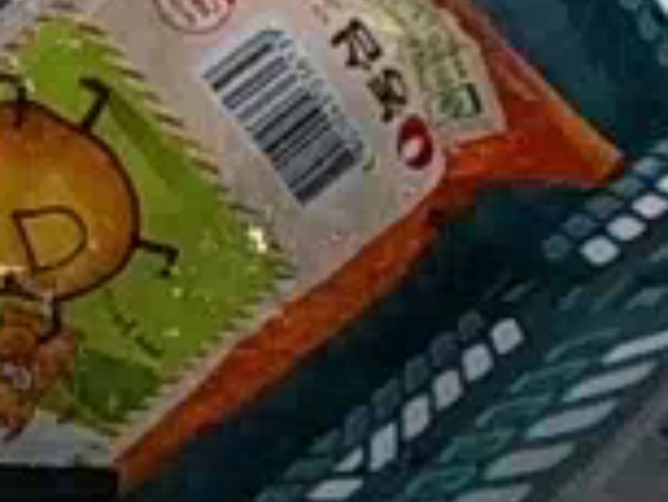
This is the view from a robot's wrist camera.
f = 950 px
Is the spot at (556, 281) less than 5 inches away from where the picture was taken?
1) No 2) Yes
1
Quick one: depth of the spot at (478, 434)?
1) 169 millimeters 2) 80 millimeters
1
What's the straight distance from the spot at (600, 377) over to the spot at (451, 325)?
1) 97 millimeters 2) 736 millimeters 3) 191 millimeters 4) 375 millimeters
1
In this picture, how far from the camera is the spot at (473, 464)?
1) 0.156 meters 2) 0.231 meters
1
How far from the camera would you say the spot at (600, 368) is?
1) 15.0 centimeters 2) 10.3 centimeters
1
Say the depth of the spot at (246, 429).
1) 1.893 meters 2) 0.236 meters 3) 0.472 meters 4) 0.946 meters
2
